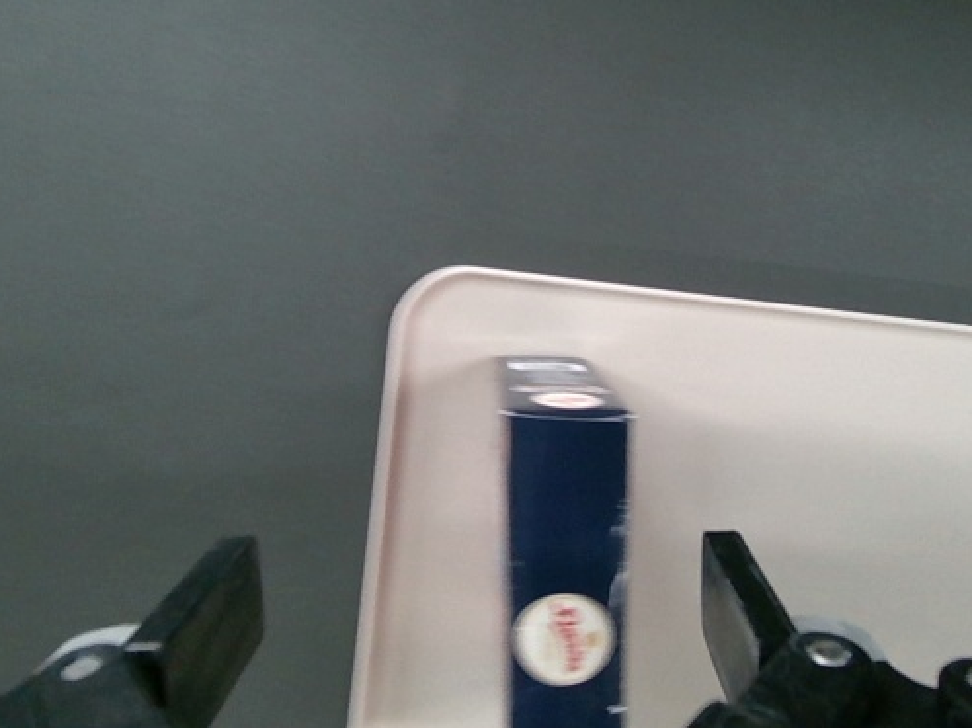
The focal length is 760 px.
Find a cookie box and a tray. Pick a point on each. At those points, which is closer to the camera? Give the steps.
Cookie box: at (567, 565), depth ≈ 20.2 cm
Tray: at (879, 457), depth ≈ 37.2 cm
Compare the depths: 20.2 < 37.2
Closer: cookie box
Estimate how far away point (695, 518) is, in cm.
36.9
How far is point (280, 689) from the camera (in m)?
0.363
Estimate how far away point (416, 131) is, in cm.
35.1
